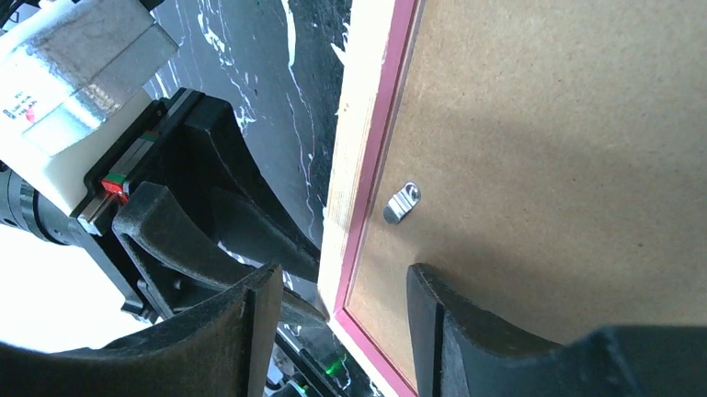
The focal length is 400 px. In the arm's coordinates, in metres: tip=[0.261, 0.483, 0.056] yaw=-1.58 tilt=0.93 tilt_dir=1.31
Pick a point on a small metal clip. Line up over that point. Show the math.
Small metal clip: pixel (406, 198)
Going straight down, the gripper lands at: (389, 245)
Error right in the image ≈ 0.007 m
Error up in the image ≈ 0.026 m
Image right, in the arm's axes = (cos(yaw), sin(yaw)) = (cos(-1.58), sin(-1.58)) = (-0.009, -1.000)
Image up, in the arm's axes = (-sin(yaw), cos(yaw)) = (1.000, -0.009)
Move = error right × image right + error up × image up = 0.007 × (-0.009, -1.000) + 0.026 × (1.000, -0.009) = (0.026, -0.007) m
Goal = tip + move = (0.261, 0.483) + (0.026, -0.007) = (0.287, 0.476) m
Distance to move = √(0.026² + (-0.007)²) = 0.027 m
Already lined up (within 0.02 m)? 0.027 ≥ 0.02, so no
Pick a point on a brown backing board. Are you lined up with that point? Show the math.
Brown backing board: pixel (572, 142)
Going straight down, the gripper lands at: (389, 245)
Error right in the image ≈ 0.053 m
Error up in the image ≈ 0.065 m
Image right, in the arm's axes = (cos(yaw), sin(yaw)) = (cos(-1.58), sin(-1.58)) = (-0.009, -1.000)
Image up, in the arm's axes = (-sin(yaw), cos(yaw)) = (1.000, -0.009)
Move = error right × image right + error up × image up = 0.053 × (-0.009, -1.000) + 0.065 × (1.000, -0.009) = (0.065, -0.054) m
Goal = tip + move = (0.261, 0.483) + (0.065, -0.054) = (0.326, 0.429) m
Distance to move = √(0.065² + (-0.054)²) = 0.085 m
Lined up (within 0.02 m)? 0.085 ≥ 0.02, so no
